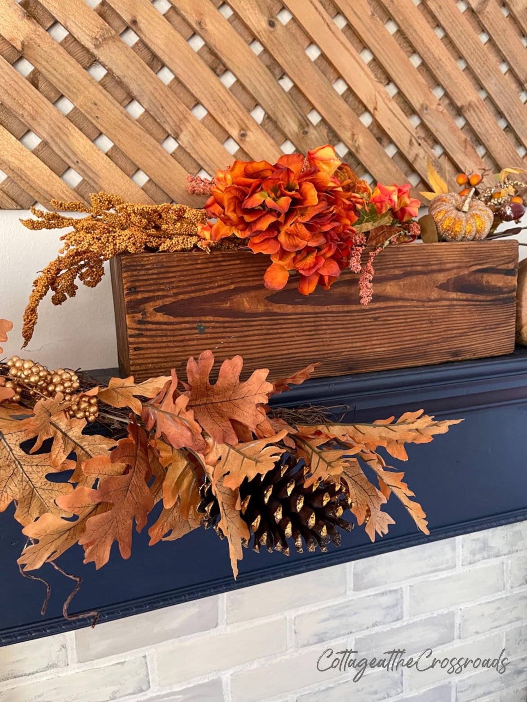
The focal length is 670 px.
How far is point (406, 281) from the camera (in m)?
0.889
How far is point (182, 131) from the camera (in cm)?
95.2
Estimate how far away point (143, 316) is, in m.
0.775
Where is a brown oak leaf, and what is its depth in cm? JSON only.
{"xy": [386, 432], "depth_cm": 71.6}
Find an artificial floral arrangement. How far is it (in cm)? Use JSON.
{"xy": [246, 215], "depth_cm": 74.4}
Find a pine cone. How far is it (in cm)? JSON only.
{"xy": [285, 509], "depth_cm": 68.5}
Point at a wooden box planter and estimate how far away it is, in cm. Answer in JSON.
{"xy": [319, 322], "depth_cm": 86.0}
